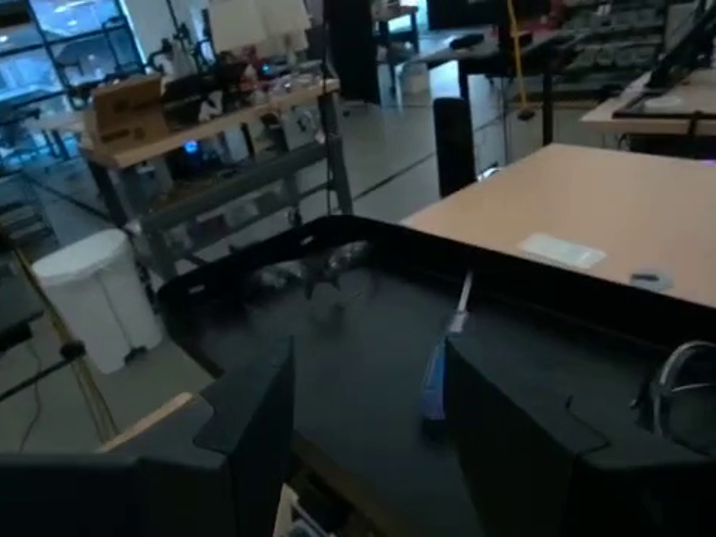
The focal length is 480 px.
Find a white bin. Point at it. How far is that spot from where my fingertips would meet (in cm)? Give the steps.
Where the fingertips would meet: at (366, 352), depth ≈ 10.9 cm
White bin: at (93, 285), depth ≈ 217.1 cm
Ahead = object depth − fingertip depth = 217.1 − 10.9 = 206.2 cm
Right of the fingertips ≈ -103.8 cm
Down from the fingertips ≈ 5.2 cm
Total distance = √(ahead² + right² + down²) = √(206.2² + (-103.8)² + 5.2²) = 230.9 cm
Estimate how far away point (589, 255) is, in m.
1.076
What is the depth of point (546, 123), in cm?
252.6
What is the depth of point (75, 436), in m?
2.008
